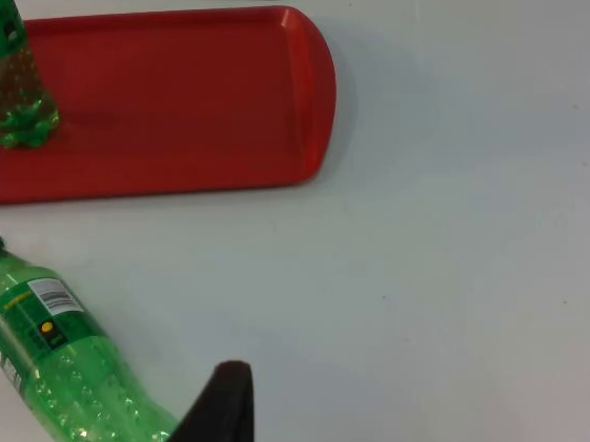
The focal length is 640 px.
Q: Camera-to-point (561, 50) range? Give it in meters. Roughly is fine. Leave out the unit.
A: 0.64
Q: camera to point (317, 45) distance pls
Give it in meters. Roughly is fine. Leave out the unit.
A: 0.62
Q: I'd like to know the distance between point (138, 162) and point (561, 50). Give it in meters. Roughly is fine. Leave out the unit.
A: 0.42
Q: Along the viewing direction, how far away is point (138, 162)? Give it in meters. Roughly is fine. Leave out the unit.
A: 0.55
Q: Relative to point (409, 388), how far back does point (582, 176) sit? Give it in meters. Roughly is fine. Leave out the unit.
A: 0.12
